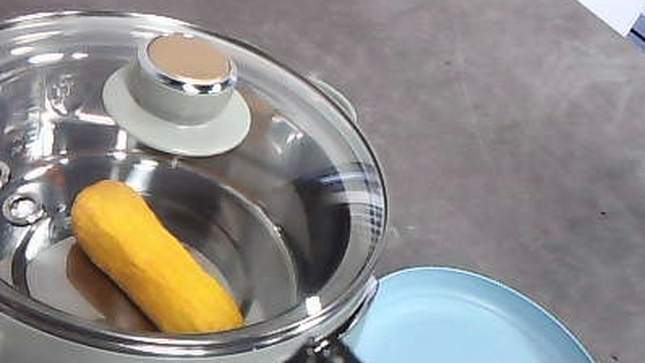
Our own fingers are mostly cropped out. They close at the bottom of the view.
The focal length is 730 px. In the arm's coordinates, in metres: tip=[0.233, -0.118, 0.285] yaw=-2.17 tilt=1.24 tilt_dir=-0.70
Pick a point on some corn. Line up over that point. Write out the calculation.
Corn: pixel (158, 258)
Where the gripper would land: below the picture
Gap right in the picture ~ -0.039 m
Gap up in the picture ~ 0.188 m
Picture right, in the arm's axes = (cos(yaw), sin(yaw)) = (cos(-2.17), sin(-2.17)) = (-0.564, -0.826)
Picture up, in the arm's axes = (-sin(yaw), cos(yaw)) = (0.826, -0.564)
Move = gap right * picture right + gap up * picture up = -0.039 * (-0.564, -0.826) + 0.188 * (0.826, -0.564) = (0.177, -0.074) m
New position = tip + move = (0.233, -0.118) + (0.177, -0.074) = (0.410, -0.192) m
Length of the move = sqrt(0.177**2 + (-0.074)**2) = 0.192 m
Lined up to begin with (within 0.02 m)? 0.192 >= 0.02, so no
